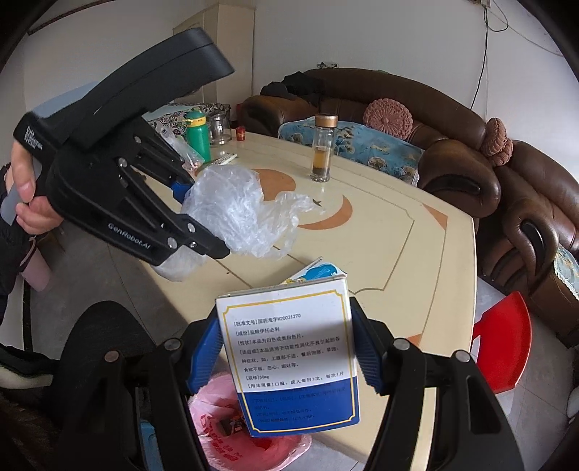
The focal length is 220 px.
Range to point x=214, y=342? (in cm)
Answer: Around 9.0 cm
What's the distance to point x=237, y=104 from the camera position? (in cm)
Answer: Around 239.1 cm
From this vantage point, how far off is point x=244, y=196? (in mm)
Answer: Around 158 mm
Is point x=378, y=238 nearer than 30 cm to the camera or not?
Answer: No
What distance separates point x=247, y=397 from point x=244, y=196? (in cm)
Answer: Around 13.0 cm
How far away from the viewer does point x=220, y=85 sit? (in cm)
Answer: Around 205.4 cm
